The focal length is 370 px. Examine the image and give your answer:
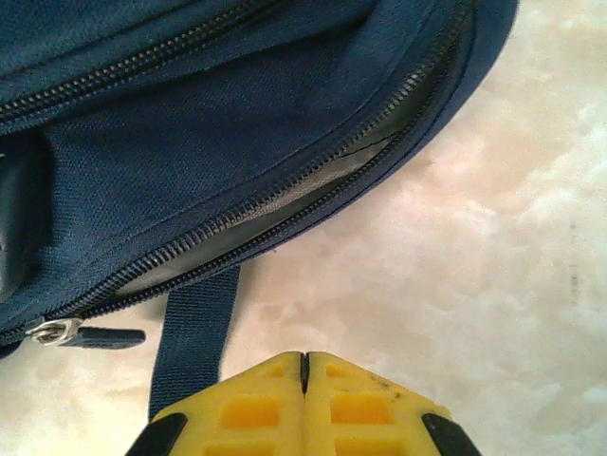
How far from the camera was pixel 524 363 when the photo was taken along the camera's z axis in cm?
14.8

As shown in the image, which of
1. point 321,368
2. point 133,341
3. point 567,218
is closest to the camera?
point 321,368

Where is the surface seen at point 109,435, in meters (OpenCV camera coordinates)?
(-0.074, 0.078, 0.141)

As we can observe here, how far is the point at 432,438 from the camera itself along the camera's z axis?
5.7cm

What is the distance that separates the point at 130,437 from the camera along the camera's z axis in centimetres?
14.1

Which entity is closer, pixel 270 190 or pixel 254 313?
pixel 270 190

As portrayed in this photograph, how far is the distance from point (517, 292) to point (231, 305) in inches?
4.65

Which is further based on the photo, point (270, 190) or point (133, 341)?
point (133, 341)

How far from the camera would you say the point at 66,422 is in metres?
0.142

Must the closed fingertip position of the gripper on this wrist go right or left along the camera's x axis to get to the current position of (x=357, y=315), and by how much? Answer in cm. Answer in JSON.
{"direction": "right", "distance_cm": 2.1}

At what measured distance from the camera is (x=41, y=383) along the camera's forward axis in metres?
0.145

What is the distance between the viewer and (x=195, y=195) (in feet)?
0.345

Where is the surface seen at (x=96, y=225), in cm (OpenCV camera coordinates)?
(-5.7, -0.2, 10.2)

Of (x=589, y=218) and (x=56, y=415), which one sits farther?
(x=589, y=218)

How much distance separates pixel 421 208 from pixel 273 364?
0.107m

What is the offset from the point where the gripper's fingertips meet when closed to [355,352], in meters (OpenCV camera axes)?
(0.020, 0.013, 0.055)

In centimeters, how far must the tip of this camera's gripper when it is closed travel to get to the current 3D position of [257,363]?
6.0

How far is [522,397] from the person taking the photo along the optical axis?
145 millimetres

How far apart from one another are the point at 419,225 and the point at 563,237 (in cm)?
6.3

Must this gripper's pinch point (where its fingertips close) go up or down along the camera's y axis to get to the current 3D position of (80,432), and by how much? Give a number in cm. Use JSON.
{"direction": "down", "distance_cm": 4.1}

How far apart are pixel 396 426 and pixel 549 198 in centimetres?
14.8

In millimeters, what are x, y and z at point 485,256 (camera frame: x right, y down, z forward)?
(77, 11, 158)

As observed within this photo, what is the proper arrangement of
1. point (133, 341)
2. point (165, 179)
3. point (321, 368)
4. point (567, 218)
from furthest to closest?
point (567, 218) > point (133, 341) > point (165, 179) > point (321, 368)

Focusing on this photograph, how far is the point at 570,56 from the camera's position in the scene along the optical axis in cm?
18.3

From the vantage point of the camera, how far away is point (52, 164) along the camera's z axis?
0.101 m

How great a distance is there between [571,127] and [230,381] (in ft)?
0.619

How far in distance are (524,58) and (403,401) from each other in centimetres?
18.7
